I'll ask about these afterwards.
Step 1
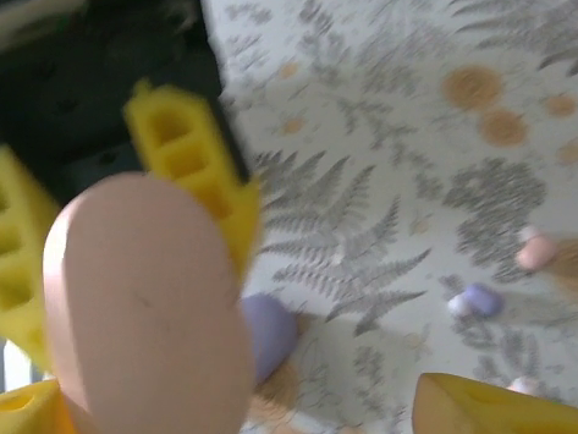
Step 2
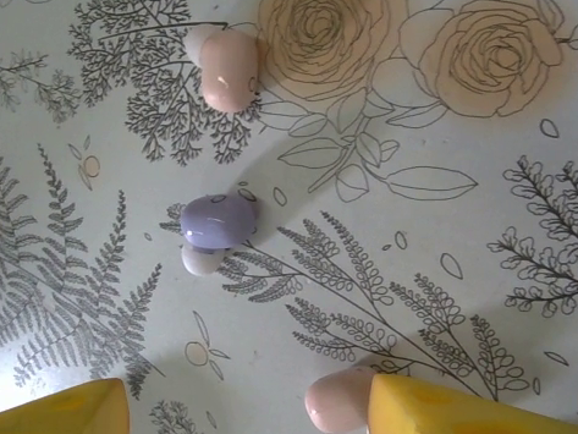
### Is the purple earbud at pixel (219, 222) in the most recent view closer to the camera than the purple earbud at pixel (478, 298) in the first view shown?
yes

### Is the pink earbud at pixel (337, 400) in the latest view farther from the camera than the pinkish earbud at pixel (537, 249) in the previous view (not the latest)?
no

